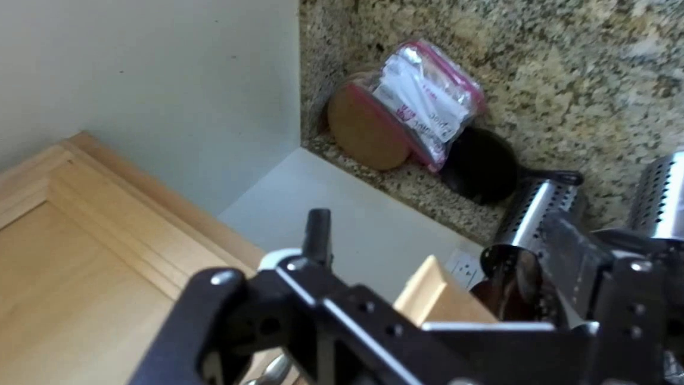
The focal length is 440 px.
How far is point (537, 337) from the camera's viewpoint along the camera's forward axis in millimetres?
93

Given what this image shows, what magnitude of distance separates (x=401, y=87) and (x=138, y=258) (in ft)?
1.557

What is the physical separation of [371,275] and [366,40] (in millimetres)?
417

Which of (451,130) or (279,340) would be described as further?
(451,130)

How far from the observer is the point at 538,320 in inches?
22.23

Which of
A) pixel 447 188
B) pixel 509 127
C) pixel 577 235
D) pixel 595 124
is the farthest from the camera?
pixel 447 188

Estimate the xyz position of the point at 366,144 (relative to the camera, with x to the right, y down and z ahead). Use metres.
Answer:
(0.046, -0.090, 0.820)

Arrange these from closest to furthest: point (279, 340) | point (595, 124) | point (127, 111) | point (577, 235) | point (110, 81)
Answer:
point (279, 340) → point (577, 235) → point (110, 81) → point (127, 111) → point (595, 124)

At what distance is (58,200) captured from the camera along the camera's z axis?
403 millimetres

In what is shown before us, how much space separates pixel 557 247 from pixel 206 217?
0.333 meters

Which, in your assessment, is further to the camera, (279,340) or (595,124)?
(595,124)

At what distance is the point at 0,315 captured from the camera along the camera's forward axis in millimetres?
334

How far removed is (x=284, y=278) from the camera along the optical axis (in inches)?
4.51

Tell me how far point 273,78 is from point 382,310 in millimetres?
694

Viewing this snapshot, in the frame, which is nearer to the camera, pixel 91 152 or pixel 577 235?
pixel 577 235

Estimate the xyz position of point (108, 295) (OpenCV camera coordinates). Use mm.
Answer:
(-182, 81, 347)

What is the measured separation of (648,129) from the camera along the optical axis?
0.593m

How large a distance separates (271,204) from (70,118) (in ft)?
1.316

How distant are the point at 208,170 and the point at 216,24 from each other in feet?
0.768

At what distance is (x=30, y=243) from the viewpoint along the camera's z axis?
37.5cm

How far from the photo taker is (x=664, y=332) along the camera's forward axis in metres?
0.086

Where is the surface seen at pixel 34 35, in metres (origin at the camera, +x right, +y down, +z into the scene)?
(-0.279, -0.143, 0.409)

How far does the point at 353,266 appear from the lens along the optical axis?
0.749m
